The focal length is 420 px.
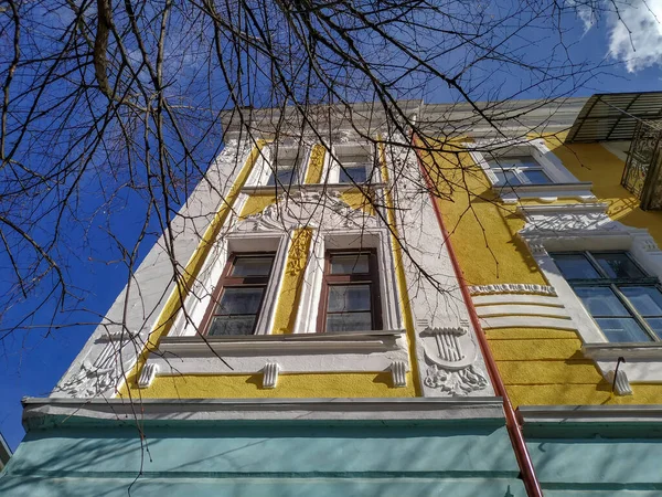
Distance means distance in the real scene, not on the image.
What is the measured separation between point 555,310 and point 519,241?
5.91ft

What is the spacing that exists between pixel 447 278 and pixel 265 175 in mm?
5394

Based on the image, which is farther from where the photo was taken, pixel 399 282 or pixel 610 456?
pixel 399 282

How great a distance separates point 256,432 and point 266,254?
11.9 feet

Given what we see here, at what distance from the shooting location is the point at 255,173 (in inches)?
372

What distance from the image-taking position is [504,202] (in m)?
7.91

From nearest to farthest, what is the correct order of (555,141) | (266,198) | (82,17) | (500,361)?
1. (82,17)
2. (500,361)
3. (266,198)
4. (555,141)

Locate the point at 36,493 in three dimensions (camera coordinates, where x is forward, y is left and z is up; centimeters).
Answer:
(368, 256, -213)

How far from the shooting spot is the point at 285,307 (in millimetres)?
5746

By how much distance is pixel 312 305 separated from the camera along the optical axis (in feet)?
18.9

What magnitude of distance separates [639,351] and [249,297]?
4898 mm

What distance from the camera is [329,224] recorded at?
7.48 meters

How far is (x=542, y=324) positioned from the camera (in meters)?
5.09

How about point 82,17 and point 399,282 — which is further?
point 399,282

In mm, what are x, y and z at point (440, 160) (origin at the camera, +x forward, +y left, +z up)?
(9406, -2445, 1953)

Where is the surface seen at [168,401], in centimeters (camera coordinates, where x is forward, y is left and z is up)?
(416, 160, -151)

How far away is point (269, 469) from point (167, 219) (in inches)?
91.4

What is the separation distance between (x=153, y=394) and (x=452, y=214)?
5.70 m

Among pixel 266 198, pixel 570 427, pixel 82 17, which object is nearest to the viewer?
pixel 82 17

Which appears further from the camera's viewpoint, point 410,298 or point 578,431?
point 410,298

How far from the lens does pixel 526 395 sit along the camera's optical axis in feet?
14.1

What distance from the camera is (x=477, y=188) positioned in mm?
8727

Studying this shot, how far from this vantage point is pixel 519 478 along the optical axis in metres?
3.46
